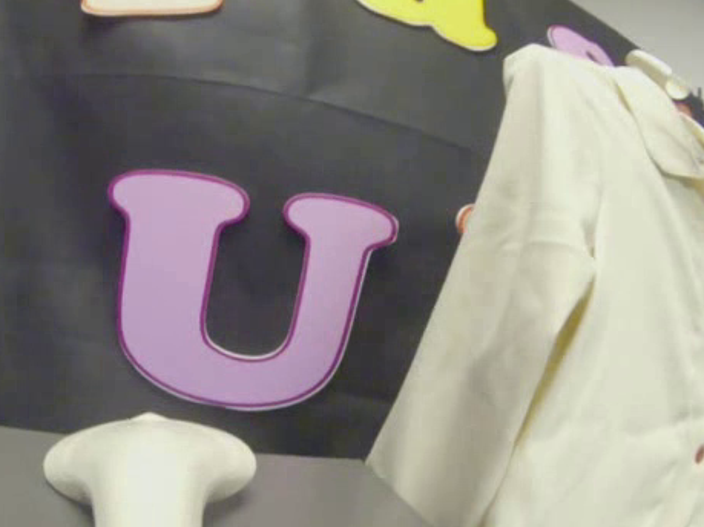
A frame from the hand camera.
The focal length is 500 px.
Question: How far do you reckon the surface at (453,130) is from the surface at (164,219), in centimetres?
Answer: About 40.4 centimetres.

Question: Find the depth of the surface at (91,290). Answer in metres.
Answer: Roughly 0.515 metres from the viewpoint.

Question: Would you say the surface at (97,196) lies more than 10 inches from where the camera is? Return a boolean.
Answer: true

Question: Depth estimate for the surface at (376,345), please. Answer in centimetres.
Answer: Around 62.0 centimetres.

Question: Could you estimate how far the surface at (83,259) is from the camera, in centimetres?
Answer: Approximately 50.9 centimetres.

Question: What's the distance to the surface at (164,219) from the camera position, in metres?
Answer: Maybe 0.535 metres.

